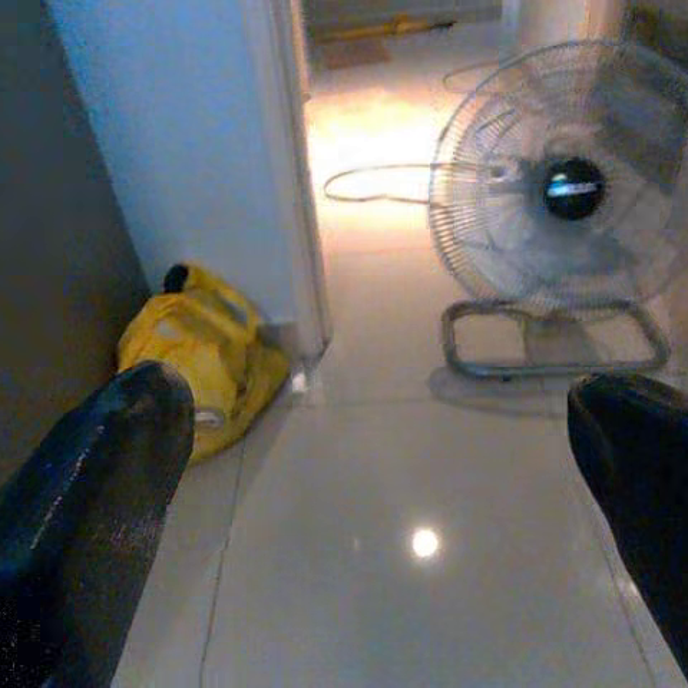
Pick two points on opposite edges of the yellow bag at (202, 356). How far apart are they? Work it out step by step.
Actual size: about 26.9 cm
Endpoints: (154, 296), (253, 420)
Size in pixels = sqrt((253 - 154)^2 + (420 - 296)^2) = 159 px
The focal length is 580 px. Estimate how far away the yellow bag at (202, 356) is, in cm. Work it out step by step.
Depth = focal length * actual size / size in pixels = 580 * 26.9 / 159 = 98.1 cm
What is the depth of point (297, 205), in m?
1.01
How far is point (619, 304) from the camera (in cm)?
103.0
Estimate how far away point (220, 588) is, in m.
0.85
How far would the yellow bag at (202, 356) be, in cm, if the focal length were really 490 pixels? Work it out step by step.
Depth = focal length * actual size / size in pixels = 490 * 26.9 / 159 = 82.9 cm
